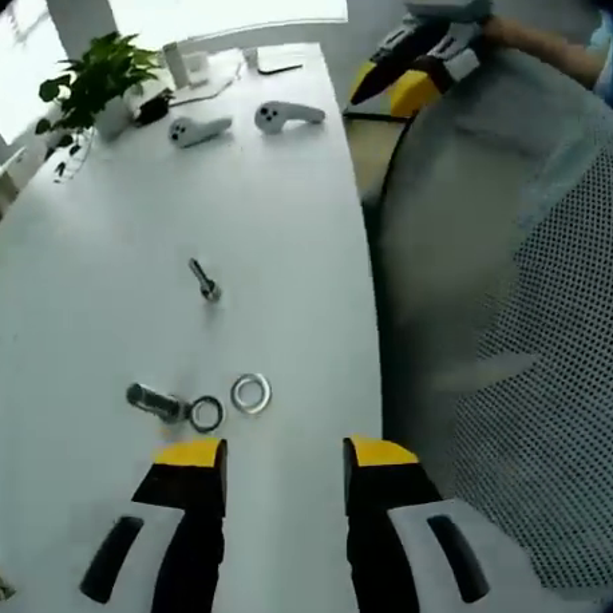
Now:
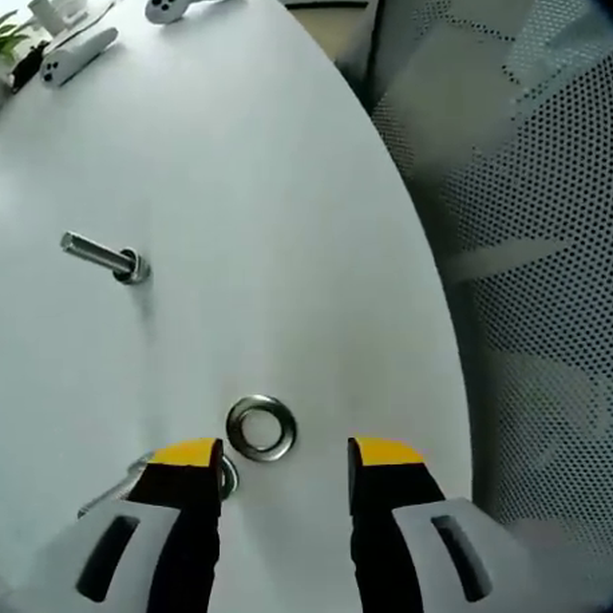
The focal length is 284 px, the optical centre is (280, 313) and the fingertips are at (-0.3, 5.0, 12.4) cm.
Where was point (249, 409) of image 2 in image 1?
[248, 380]
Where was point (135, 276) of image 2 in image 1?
[211, 295]
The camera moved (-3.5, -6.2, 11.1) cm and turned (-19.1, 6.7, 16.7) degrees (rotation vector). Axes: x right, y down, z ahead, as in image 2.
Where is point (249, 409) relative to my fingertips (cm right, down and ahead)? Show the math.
In image 1: (248, 380)
Lens distortion: small
Corrected for the turn = (248, 380) rotated by (19.1, -6.7, -16.7) degrees = (222, 297)
Disparity in y = 297 - 409 = -112 px
Pixels from centre = 297 - 313 = -16 px
Depth = (focal length · move down - pixels from centre · move ahead) / disparity = (284 · (-6.2) - (-16) · 11.1) / (-112) = (-1760.8 - (-177.6)) / (-112) = -1583.2 / (-112) = 14.1 cm
Right of the camera ≈ -1.6 cm
Down from the camera ≈ 5.0 cm
From the fingertips = (right, down, depth) - fingertips = (-1.6, 5.0, 14.1) - (-0.3, 5.0, 12.4) = (-1.3, 0.0, 1.7) cm
Would closing now pinch that exact spot? no
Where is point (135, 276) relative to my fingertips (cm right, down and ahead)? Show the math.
In image 1: (211, 295)
Lens distortion: large, but it mostly cancels out here
Corrected for the turn = (211, 295) rotated by (19.1, -6.7, -16.7) degrees = (151, 222)
Disparity in y = 222 - 276 = -54 px
Pixels from centre = 222 - 313 = -91 px
Depth = (focal length · move down - pixels from centre · move ahead) / disparity = (284 · (-6.2) - (-91) · 11.1) / (-54) = (-1760.8 - (-1010.1)) / (-54) = -750.7 / (-54) = 13.9 cm
Right of the camera ≈ -7.8 cm
Down from the camera ≈ -2.0 cm
From the fingertips = (right, down, depth) - fingertips = (-7.8, -2.0, 13.9) - (-0.3, 5.0, 12.4) = (-7.5, -7.0, 1.5) cm
Would closing now pinch that exact spot? no
